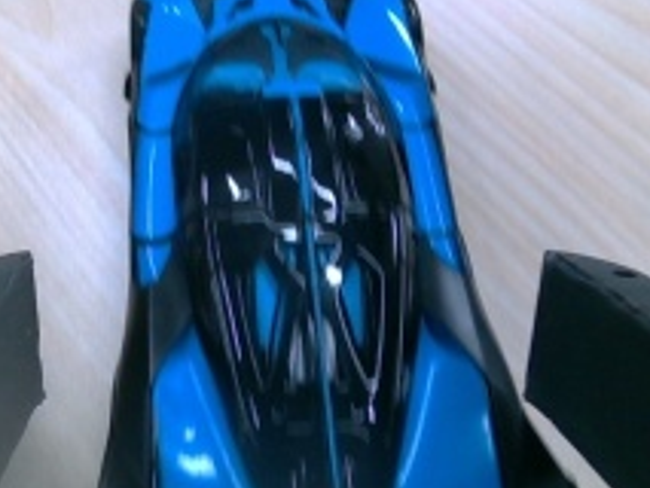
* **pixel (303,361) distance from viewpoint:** 4.2 inches
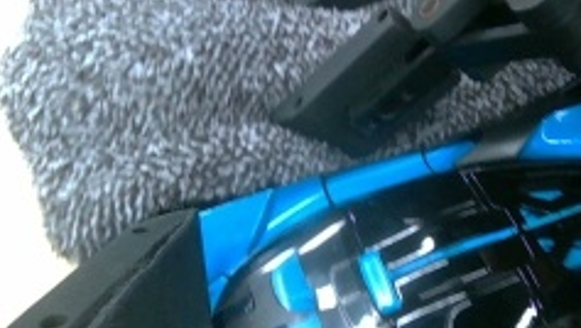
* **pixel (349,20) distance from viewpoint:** 5.2 inches
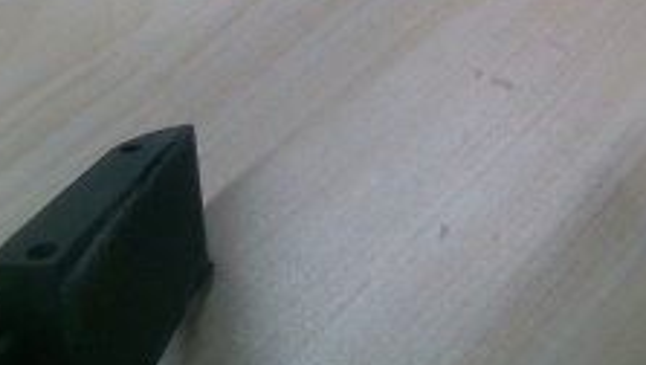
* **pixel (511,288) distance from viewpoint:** 4.0 inches
